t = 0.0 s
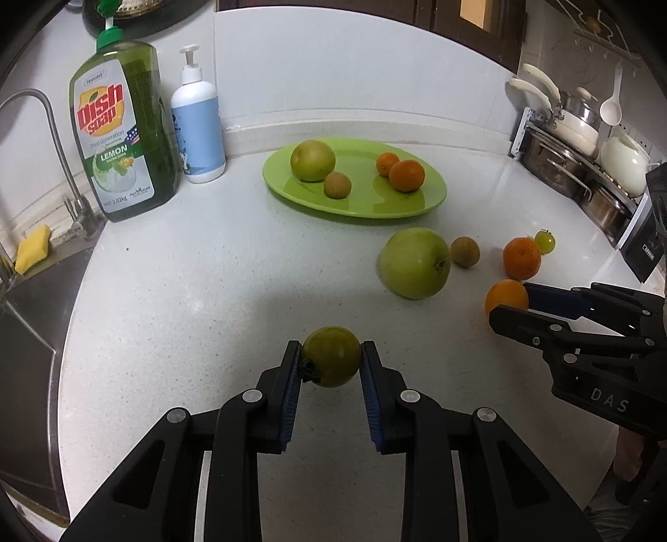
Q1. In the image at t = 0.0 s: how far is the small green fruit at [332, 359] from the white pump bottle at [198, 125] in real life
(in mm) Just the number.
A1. 293

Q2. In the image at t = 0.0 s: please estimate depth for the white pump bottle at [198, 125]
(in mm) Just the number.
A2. 228

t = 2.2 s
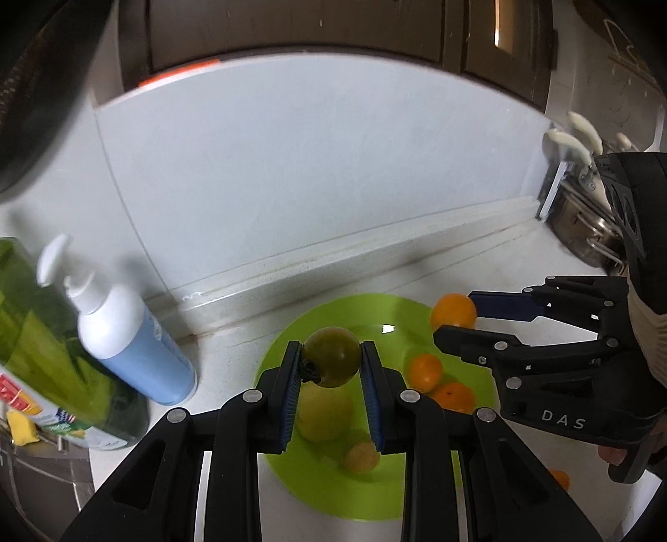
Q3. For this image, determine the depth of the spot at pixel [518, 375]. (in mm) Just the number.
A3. 85

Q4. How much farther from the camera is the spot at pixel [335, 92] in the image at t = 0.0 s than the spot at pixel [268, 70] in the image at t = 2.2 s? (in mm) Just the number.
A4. 204

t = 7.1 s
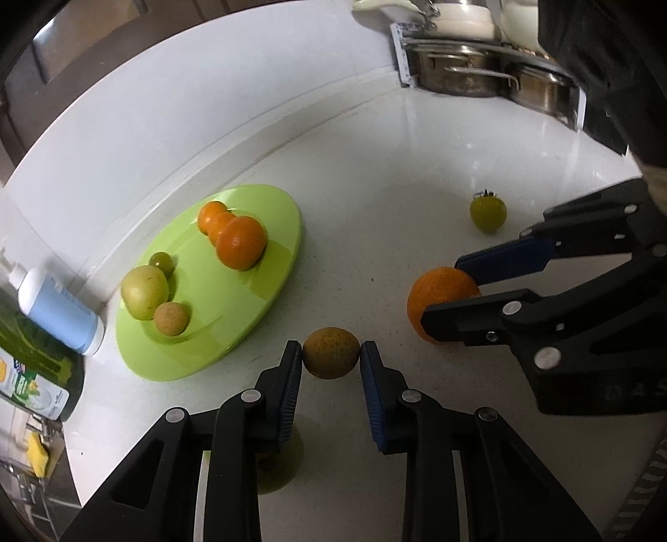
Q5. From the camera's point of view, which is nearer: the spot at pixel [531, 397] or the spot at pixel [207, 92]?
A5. spot at pixel [531, 397]

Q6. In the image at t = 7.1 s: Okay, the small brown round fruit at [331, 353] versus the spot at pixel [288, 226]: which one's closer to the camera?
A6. small brown round fruit at [331, 353]

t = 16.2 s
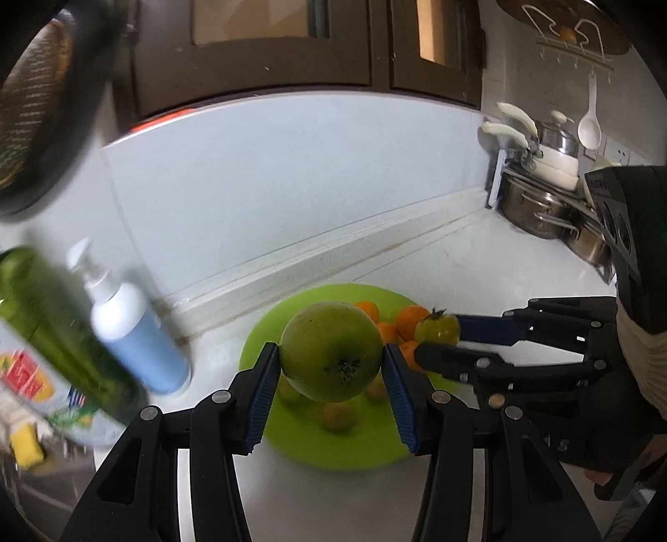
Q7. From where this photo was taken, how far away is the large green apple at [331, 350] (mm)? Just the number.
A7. 101

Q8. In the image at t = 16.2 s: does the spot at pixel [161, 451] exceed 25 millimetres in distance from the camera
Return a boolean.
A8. True

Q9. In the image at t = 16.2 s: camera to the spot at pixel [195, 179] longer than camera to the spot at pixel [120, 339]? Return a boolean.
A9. True

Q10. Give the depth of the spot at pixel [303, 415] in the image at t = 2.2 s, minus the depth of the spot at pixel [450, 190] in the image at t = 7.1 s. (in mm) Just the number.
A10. -41

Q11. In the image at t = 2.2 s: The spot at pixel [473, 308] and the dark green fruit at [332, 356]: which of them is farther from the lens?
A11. spot at pixel [473, 308]

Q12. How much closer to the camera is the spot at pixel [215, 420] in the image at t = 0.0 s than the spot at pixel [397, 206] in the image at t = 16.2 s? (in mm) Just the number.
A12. 336

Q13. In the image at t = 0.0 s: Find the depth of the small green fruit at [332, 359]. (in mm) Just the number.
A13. 104

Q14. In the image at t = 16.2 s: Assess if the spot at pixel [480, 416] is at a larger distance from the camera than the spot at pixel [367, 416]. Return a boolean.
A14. False

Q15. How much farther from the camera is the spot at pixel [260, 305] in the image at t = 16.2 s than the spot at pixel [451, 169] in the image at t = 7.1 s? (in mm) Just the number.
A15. 108

